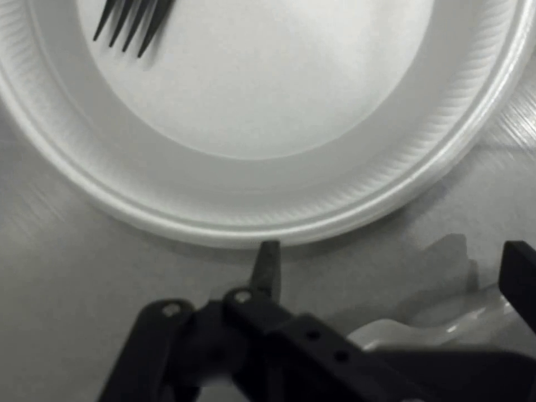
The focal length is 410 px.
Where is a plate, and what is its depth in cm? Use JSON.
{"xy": [263, 192], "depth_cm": 17.1}
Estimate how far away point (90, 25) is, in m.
0.18
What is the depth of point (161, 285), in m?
0.19
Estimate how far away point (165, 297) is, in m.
0.19
